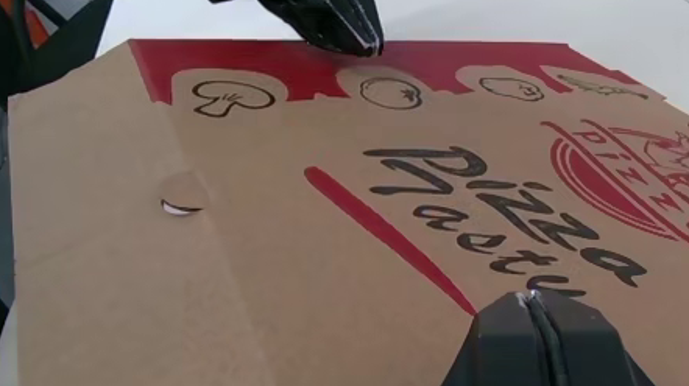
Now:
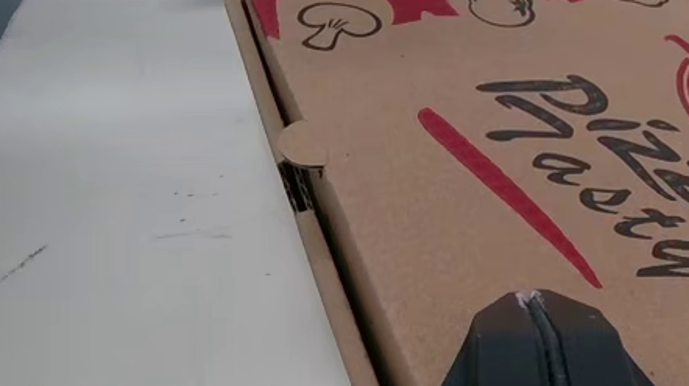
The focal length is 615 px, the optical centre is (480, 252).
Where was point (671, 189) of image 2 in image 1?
[544, 234]
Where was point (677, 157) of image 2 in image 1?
[550, 211]
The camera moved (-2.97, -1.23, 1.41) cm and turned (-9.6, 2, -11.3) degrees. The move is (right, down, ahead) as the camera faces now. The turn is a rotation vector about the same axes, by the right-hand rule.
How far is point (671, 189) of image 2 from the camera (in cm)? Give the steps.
In image 1: (544, 234)
Lens distortion: small
With the camera's turn undone = (544, 234) rotated by (9.6, -2, 11.3) degrees = (536, 141)
Disparity in x = 536 - 671 = -135 px
Pixels from centre = 536 - 480 = 56 px
Depth = (focal length * move right - pixels from centre * move ahead) / disparity = (615 * (-2.97) - 56 * 1.41) / (-135) = (-1826.55 - 78.96) / (-135) = -1905.51 / (-135) = 14.1 cm
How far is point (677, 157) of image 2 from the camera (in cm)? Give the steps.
In image 1: (550, 211)
Lens distortion: small
With the camera's turn undone = (550, 211) rotated by (9.6, -2, 11.3) degrees = (547, 119)
Disparity in x = 547 - 677 = -130 px
Pixels from centre = 547 - 480 = 67 px
Depth = (focal length * move right - pixels from centre * move ahead) / disparity = (615 * (-2.97) - 67 * 1.41) / (-130) = (-1826.55 - 94.47) / (-130) = -1921.02 / (-130) = 14.8 cm
